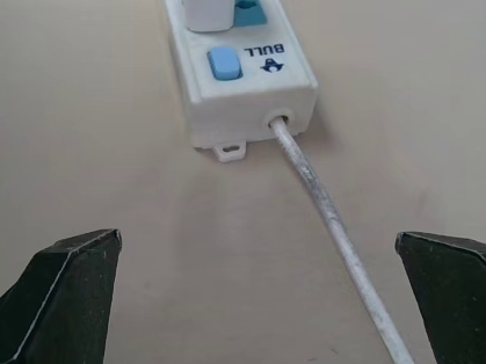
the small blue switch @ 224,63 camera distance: 195mm
